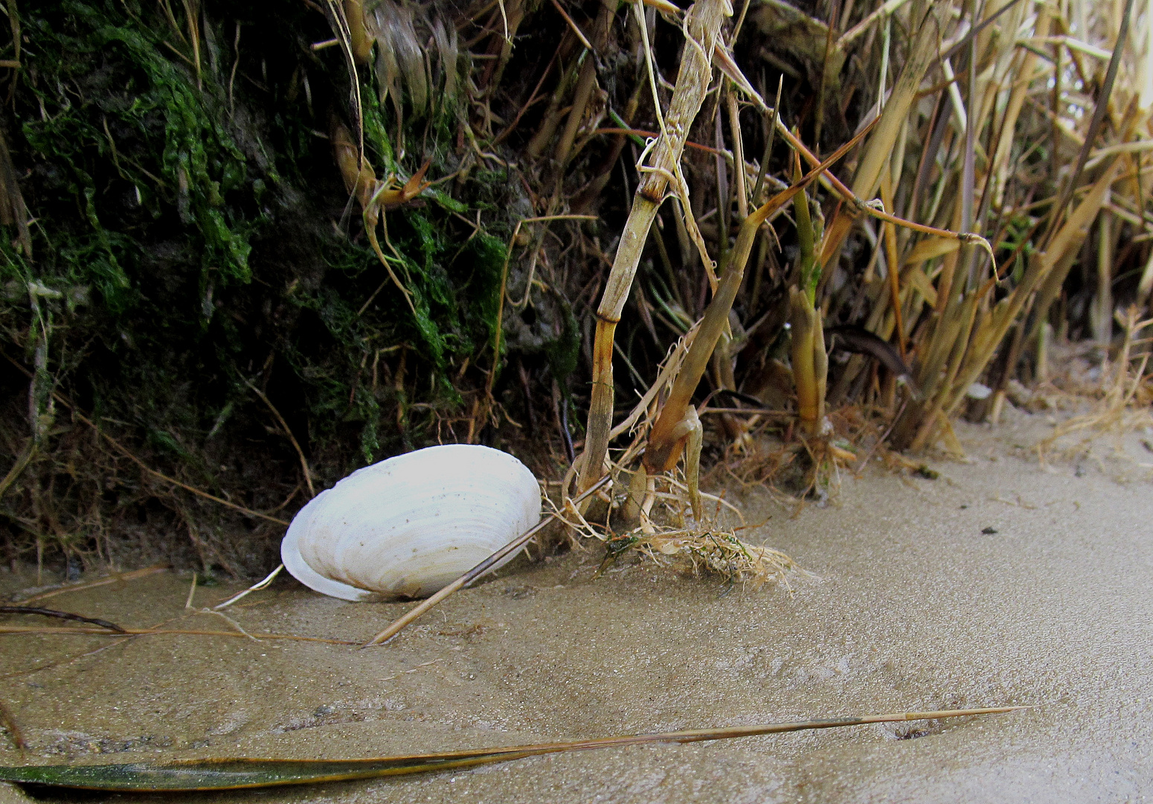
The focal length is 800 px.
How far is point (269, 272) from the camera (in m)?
0.27
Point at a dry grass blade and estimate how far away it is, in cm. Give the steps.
Pixel: (100, 583)
Edge pixels: (20, 601), (169, 566)
Size in pixels = √((169 - 20)² + (601 - 566)²) = 153 px
Real size ≈ 5.4 cm
Distance from the camera = focal length · real size / size in pixels = 800 · 5.4 / 153 = 28.2 cm
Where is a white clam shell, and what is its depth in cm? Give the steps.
Pixel: (412, 522)
Edge pixels: (285, 564), (536, 484)
Size in pixels = √((536 - 285)² + (564 - 484)²) = 263 px
Real size ≈ 8.9 cm
Distance from the camera = focal length · real size / size in pixels = 800 · 8.9 / 263 = 27.1 cm
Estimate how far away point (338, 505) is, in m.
0.27
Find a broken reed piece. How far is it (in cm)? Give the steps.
Pixel: (707, 342)
Edge pixels: (652, 473), (866, 127)
Size in pixels = √((866 - 652)² + (473 - 127)²) = 407 px
Real size ≈ 12.5 cm
Distance from the camera = focal length · real size / size in pixels = 800 · 12.5 / 407 = 24.6 cm
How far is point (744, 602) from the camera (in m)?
0.24
